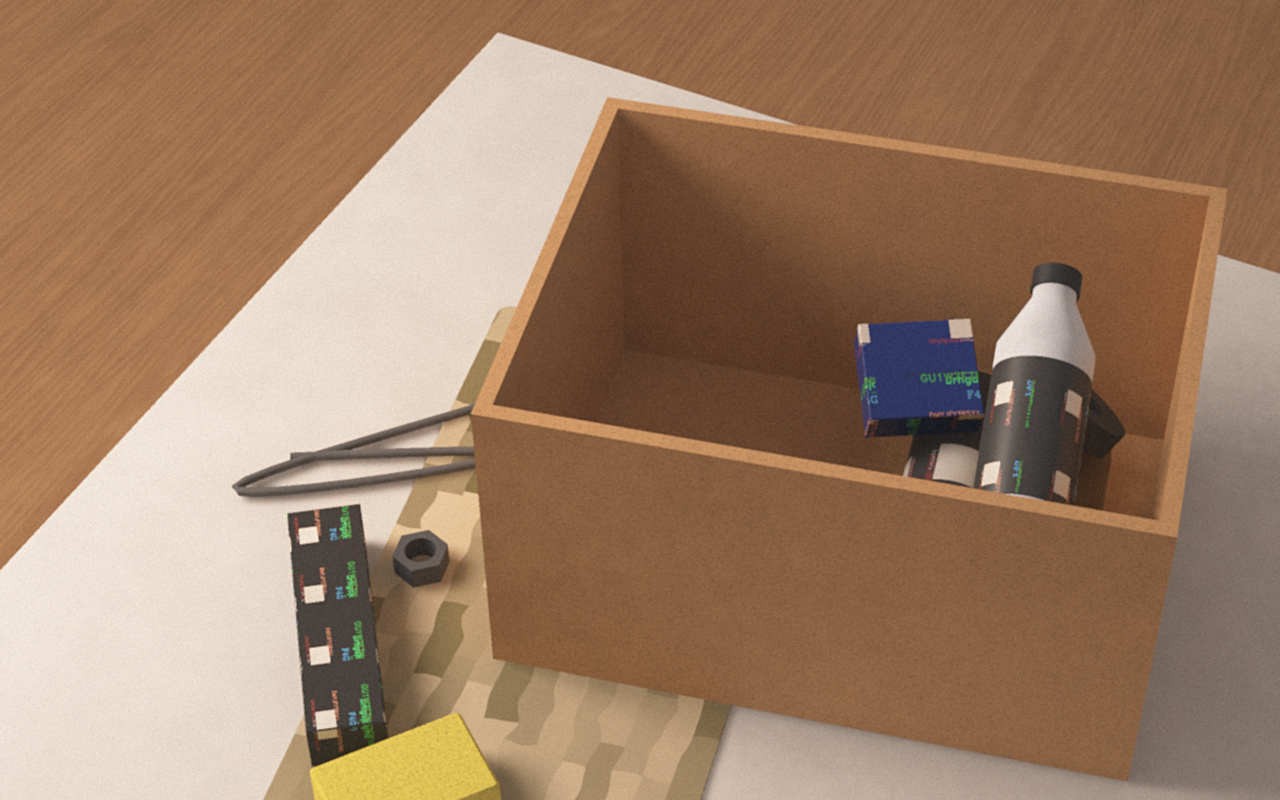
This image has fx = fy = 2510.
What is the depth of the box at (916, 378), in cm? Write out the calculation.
Real size ≈ 7.7 cm
Edges: (859, 381), (978, 375)
Apparent size = √((978 − 859)² + (381 − 375)²) = 119 px
Depth = focal length × real size ÷ apparent size = 2510 × 7.7 ÷ 119 = 162.4 cm
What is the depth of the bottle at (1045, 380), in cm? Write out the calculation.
Real size ≈ 5.7 cm
Edges: (992, 372), (1090, 388)
Apparent size = √((1090 − 992)² + (388 − 372)²) = 99 px
Depth = focal length × real size ÷ apparent size = 2510 × 5.7 ÷ 99 = 144.5 cm
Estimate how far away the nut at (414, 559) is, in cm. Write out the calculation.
Real size ≈ 3.6 cm
Edges: (393, 564), (448, 552)
Apparent size = √((448 − 393)² + (564 − 552)²) = 56 px
Depth = focal length × real size ÷ apparent size = 2510 × 3.6 ÷ 56 = 161.4 cm
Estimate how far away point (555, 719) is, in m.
1.552
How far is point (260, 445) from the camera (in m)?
1.727
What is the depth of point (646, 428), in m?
1.725
